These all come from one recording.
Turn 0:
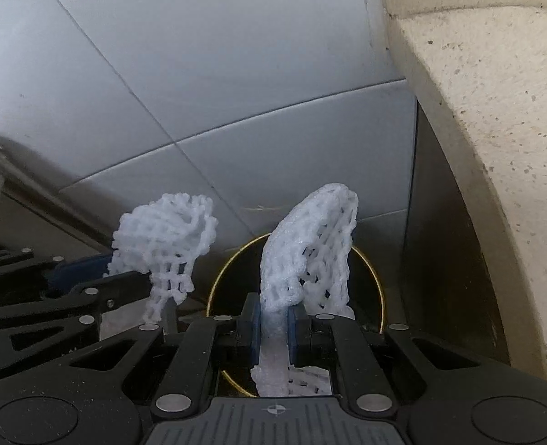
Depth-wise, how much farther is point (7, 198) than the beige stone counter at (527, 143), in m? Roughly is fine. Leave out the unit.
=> 0.15
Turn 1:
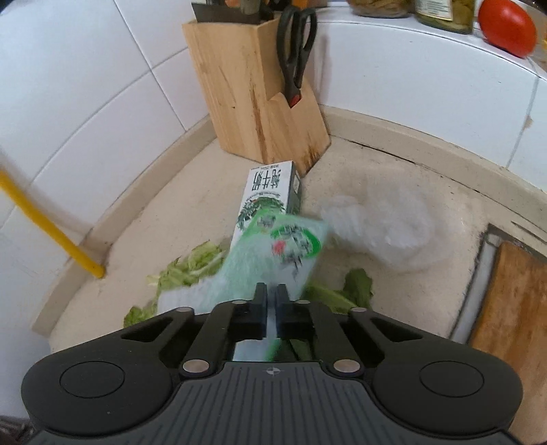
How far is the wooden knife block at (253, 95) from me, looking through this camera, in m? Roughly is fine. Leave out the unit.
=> 0.24
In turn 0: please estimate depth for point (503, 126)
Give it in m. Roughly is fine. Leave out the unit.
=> 0.13
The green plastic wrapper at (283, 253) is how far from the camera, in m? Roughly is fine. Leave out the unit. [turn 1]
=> 0.14
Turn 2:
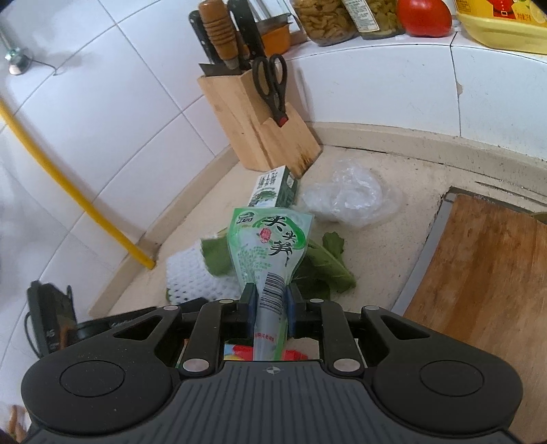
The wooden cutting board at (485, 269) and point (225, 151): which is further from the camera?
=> point (225, 151)
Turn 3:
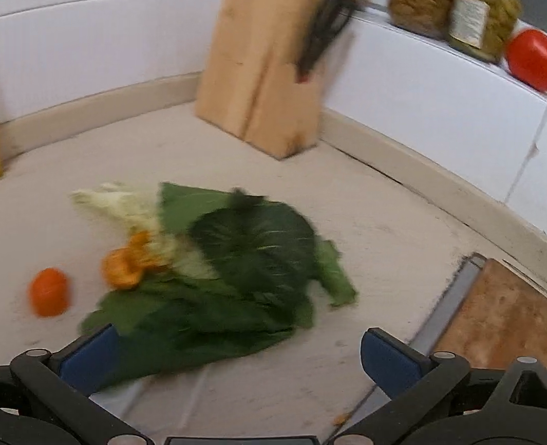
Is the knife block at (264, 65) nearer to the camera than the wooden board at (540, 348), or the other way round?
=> wooden board
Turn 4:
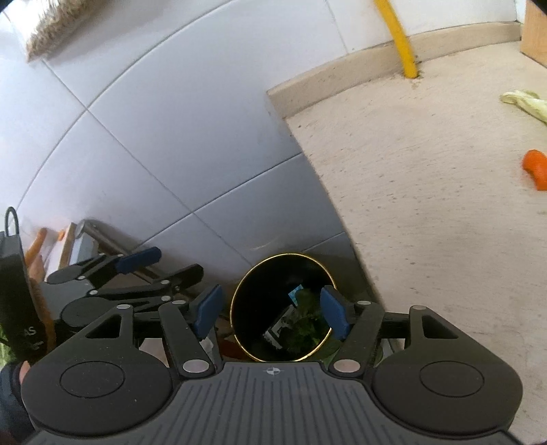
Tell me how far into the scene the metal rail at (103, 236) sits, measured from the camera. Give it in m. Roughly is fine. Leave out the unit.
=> 0.37
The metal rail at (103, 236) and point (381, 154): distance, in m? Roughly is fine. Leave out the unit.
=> 0.44
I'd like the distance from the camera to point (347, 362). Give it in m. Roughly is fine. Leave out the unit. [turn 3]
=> 0.24
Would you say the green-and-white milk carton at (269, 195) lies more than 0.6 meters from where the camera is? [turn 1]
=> No
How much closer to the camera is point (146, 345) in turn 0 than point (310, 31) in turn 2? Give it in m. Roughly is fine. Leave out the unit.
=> 0.22
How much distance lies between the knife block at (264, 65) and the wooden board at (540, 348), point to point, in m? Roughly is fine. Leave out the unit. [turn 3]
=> 0.38
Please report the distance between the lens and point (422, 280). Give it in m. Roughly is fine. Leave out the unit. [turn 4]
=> 0.14
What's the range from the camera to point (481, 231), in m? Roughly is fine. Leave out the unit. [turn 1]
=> 0.21
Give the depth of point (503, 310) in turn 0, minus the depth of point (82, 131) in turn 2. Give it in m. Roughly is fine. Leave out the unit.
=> -0.21
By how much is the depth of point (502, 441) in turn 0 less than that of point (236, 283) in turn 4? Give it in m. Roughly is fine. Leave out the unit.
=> 0.56
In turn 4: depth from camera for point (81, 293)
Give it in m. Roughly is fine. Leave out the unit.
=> 0.16
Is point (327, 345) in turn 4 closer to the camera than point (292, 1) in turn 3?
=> No
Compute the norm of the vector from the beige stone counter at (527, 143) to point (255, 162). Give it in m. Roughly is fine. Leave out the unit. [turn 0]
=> 0.26
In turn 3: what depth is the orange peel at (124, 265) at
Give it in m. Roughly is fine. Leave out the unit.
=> 0.25
